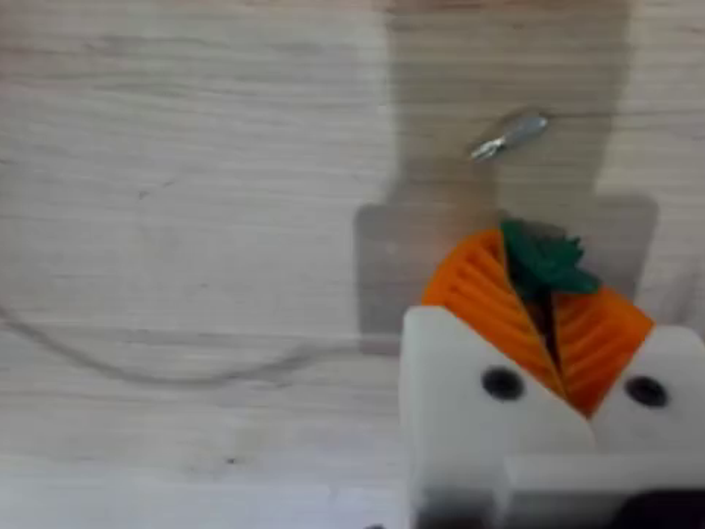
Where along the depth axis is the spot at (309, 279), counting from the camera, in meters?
0.199
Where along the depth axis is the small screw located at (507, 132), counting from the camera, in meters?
0.174
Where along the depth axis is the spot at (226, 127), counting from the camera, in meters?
0.177
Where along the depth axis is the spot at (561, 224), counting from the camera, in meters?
0.186
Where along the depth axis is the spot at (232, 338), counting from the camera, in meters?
0.211
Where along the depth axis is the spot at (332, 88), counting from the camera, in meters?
0.172
